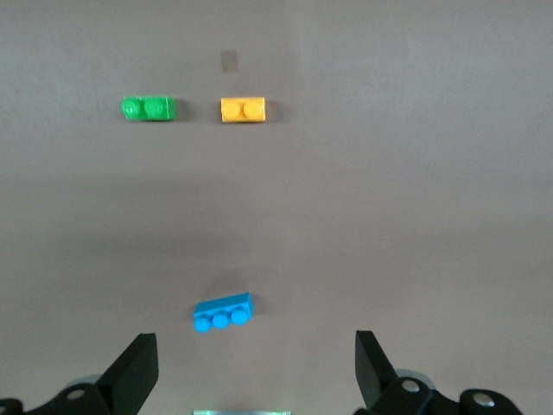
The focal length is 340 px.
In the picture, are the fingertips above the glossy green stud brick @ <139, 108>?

No

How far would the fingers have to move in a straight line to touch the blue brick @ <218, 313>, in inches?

16in

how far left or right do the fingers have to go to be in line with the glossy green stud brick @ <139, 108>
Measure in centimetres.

Left: 19cm

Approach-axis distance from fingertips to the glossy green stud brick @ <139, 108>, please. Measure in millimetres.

322mm

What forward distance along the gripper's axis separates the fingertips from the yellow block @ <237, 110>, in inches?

13in

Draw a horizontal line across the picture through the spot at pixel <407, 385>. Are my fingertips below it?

No

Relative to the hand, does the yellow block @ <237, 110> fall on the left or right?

Left

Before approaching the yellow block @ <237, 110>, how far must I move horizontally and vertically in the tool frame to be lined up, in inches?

Left: 2in, up: 7in

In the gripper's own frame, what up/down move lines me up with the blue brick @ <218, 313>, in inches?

Down: 6in

